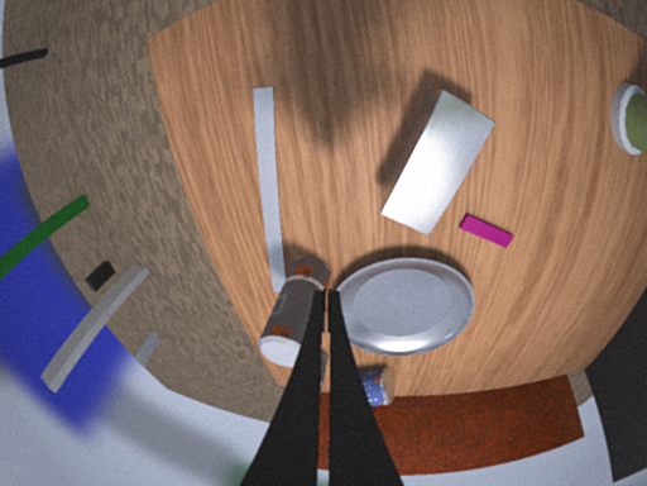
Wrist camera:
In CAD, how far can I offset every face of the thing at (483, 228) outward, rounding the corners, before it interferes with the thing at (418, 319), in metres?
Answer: 0.04 m
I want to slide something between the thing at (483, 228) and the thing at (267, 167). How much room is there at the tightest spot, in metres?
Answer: 0.21 m
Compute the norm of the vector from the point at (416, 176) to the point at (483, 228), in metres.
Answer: 0.13 m
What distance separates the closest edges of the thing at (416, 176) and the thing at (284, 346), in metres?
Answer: 0.12 m
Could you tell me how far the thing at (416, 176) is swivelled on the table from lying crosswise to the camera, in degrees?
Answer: 70 degrees
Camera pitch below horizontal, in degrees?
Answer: 55 degrees
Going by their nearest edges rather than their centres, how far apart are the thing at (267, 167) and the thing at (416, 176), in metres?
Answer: 0.11 m
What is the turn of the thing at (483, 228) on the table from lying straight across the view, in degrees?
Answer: 14 degrees
